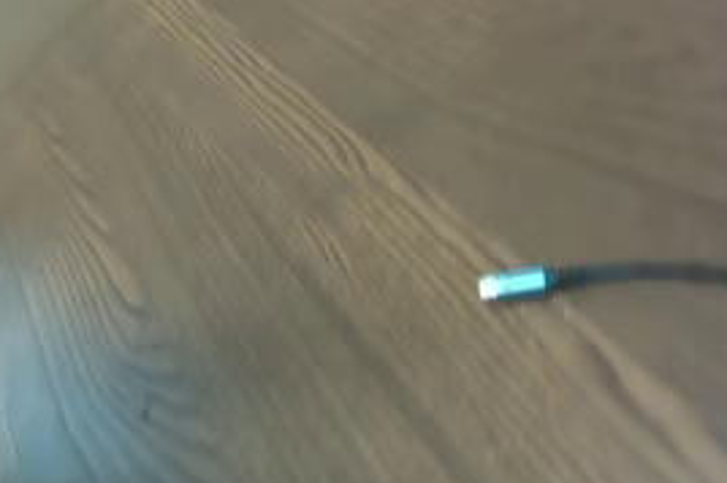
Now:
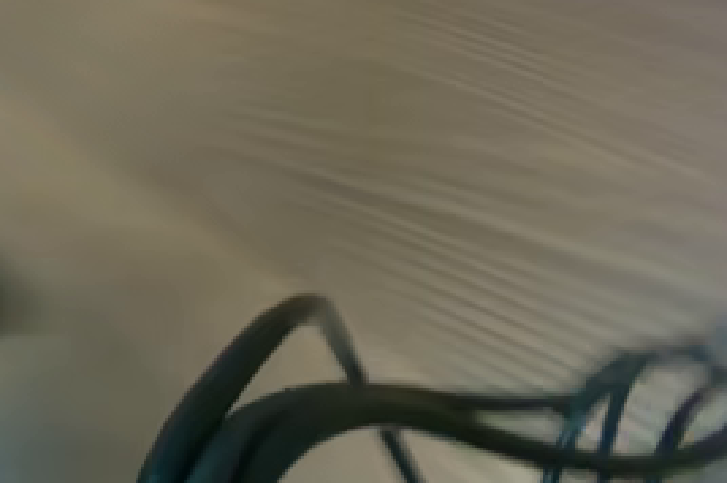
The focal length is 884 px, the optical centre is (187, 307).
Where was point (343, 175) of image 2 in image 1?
[554, 133]
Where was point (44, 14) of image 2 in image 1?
out of view
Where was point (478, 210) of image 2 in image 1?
[699, 175]
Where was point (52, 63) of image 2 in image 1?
[282, 18]
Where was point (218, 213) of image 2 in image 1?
[418, 165]
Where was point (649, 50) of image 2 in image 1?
out of view
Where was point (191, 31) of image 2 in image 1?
out of view
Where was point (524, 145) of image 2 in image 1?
out of view
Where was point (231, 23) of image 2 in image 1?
out of view
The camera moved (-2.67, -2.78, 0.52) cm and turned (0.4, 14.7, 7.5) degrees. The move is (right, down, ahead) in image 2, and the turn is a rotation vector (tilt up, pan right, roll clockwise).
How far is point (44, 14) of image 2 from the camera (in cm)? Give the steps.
In image 1: out of view, so can't triangulate
Estimated depth ≈ 66.3 cm
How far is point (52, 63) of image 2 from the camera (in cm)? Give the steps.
In image 1: (282, 18)
Lens distortion: small
Corrected for the turn = (282, 18) rotated by (-0.4, -14.7, -7.5) degrees = (16, 27)
Disparity in x = 16 - 52 = -36 px
Pixels from centre = 16 - 187 = -171 px
Depth = (focal length · move right - pixels from centre · move ahead) / disparity = (884 · (-2.67) - (-171) · 0.52) / (-36) = (-2360.28 - (-88.92)) / (-36) = -2271.36 / (-36) = 63.1 cm
